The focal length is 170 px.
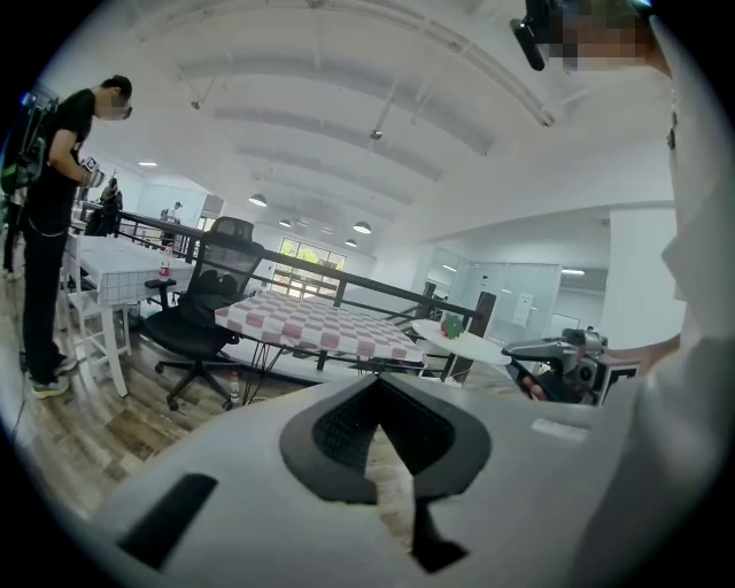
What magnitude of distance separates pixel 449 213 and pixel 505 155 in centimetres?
143.9

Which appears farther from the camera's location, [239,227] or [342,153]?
[342,153]

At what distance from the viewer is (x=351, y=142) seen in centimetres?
299.4

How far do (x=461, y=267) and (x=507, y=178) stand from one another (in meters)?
3.084

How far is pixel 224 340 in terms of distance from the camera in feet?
2.749

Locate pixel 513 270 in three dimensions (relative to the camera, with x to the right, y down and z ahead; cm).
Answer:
(326.5, -54.2, 334.3)

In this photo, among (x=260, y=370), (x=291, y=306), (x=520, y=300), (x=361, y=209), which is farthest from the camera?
(x=361, y=209)

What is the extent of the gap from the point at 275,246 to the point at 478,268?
23.636ft

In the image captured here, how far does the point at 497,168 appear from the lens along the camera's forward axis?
1945mm

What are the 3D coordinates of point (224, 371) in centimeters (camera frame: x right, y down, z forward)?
(-114.1, 60.0, 103.1)

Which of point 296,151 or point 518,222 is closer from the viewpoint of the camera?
point 518,222

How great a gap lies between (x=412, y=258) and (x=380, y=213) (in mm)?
2225

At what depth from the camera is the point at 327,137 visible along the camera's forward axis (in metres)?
2.909

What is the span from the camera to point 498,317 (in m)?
3.524

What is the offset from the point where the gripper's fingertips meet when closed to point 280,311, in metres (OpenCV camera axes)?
(-0.505, 0.044, 0.764)

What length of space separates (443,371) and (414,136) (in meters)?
3.976

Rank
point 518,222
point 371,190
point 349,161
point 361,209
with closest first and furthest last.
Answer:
1. point 518,222
2. point 349,161
3. point 371,190
4. point 361,209

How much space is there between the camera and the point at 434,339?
0.768 ft

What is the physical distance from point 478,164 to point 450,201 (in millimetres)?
867

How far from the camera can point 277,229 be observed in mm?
6220

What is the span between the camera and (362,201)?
5085 millimetres

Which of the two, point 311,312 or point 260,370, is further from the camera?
point 260,370

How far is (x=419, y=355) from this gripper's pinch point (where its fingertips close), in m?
0.896

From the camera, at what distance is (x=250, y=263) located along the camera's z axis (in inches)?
43.44

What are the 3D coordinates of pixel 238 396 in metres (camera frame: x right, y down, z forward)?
(-0.939, 0.722, 0.928)

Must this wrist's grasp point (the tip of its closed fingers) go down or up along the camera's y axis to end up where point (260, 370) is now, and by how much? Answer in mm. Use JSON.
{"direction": "down", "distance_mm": 606}

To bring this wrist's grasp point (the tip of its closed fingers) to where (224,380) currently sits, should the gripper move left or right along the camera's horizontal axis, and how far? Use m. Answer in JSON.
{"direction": "left", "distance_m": 1.086}
